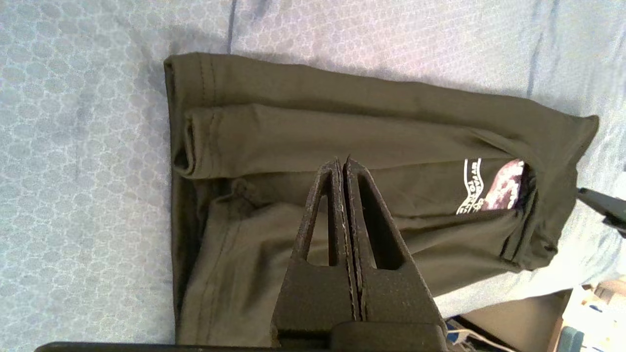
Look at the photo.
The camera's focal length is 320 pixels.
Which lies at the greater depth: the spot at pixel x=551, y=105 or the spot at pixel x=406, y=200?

the spot at pixel x=551, y=105

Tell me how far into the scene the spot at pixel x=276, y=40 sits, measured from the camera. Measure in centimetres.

20.2 cm

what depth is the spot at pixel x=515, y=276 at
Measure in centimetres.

50.9 cm

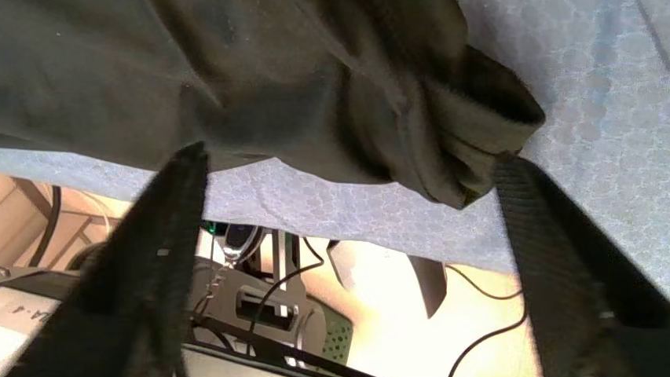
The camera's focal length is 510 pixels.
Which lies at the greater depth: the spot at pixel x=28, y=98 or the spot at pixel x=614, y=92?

the spot at pixel x=28, y=98

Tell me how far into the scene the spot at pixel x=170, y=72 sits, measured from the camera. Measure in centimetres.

14.9 cm

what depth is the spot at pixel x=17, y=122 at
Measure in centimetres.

19.4 cm

